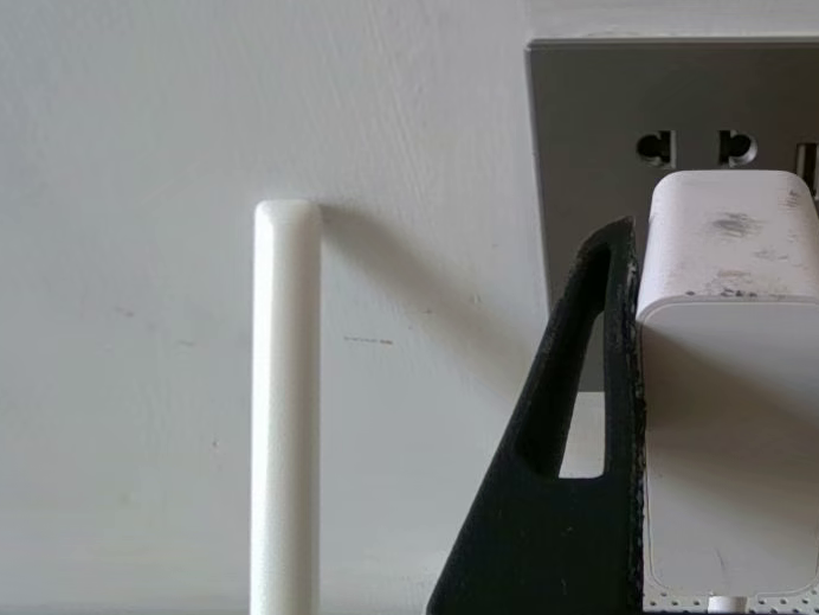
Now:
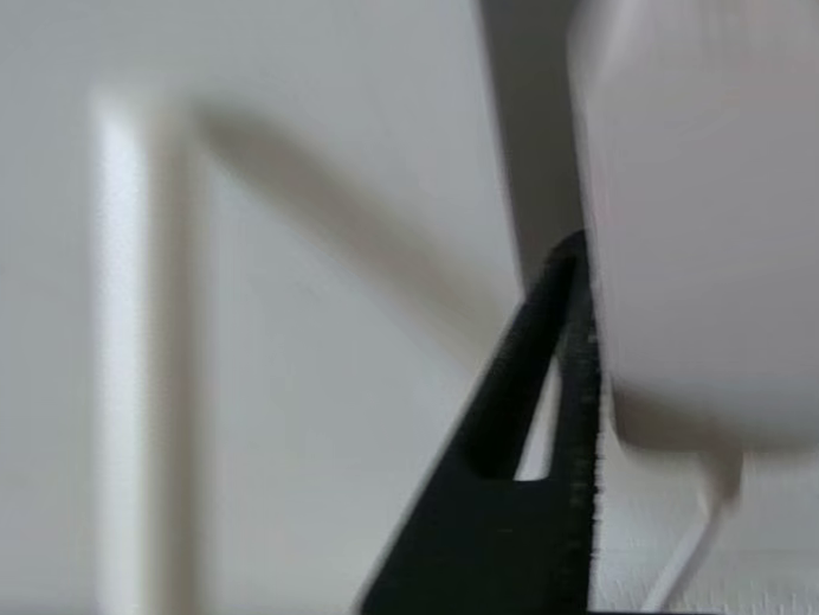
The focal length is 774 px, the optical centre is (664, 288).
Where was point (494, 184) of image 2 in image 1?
[536, 254]
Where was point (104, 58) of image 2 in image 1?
[254, 171]
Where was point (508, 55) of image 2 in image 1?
[554, 169]
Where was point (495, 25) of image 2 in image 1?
[546, 150]
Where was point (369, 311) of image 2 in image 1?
[438, 349]
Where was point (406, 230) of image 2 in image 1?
[470, 289]
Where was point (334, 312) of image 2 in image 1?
[410, 351]
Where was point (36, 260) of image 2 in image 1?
[179, 317]
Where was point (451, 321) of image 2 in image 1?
[499, 356]
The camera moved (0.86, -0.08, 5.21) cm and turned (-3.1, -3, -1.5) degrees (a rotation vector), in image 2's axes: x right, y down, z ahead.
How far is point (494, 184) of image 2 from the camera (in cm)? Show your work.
Match in image 1: (536, 254)
Lens distortion: small
Corrected for the turn = (536, 254) rotated by (3.1, 3, 1.5) degrees = (578, 209)
Parallax in x = 578 - 494 = 84 px
Pixels from centre = 578 - 664 = -86 px
Depth = (focal length × move right - pixels from centre × move ahead) / parallax = (774 × 0.86 - (-86) × 5.21) / 84 = (665.64 - (-448.06)) / 84 = 1113.7 / 84 = 13.3 cm
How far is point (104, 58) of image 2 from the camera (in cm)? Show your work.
Match in image 1: (254, 171)
Lens distortion: small
Corrected for the turn = (254, 171) rotated by (3.1, 3, 1.5) degrees = (304, 121)
Parallax in x = 304 - 104 = 200 px
Pixels from centre = 304 - 664 = -360 px
Depth = (focal length × move right - pixels from centre × move ahead) / parallax = (774 × 0.86 - (-360) × 5.21) / 200 = (665.64 - (-1875.6)) / 200 = 2541.24 / 200 = 12.7 cm
